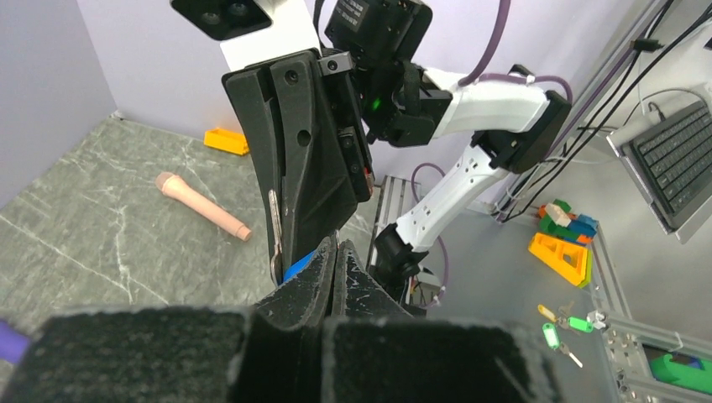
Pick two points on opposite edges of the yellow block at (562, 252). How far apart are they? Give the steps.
True span ≈ 7.4 cm
Edge pixels: (552, 268), (570, 243)
Span in the image = √((570 - 552)² + (268 - 243)²) = 31 px
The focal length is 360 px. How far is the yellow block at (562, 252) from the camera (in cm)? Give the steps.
Distance from the camera = focal length × true span / span in the image = 360 × 7.4 / 31 = 85.9 cm
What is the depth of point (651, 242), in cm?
117.3
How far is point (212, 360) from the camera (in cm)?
3.2
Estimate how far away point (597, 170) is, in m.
0.983
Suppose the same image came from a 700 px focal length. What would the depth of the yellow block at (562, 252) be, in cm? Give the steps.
Distance from the camera = focal length × true span / span in the image = 700 × 7.4 / 31 = 167.1 cm
